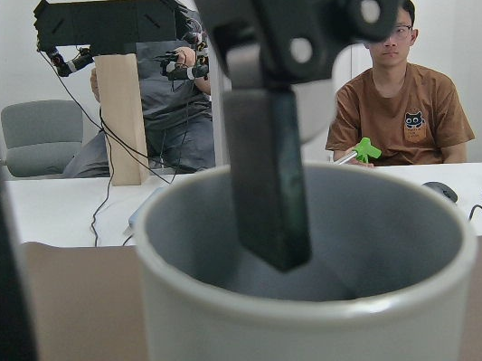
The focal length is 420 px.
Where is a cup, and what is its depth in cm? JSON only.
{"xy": [379, 318], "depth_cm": 7.6}
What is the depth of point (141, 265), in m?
0.096
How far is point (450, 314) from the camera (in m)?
0.090
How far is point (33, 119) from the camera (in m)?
2.403
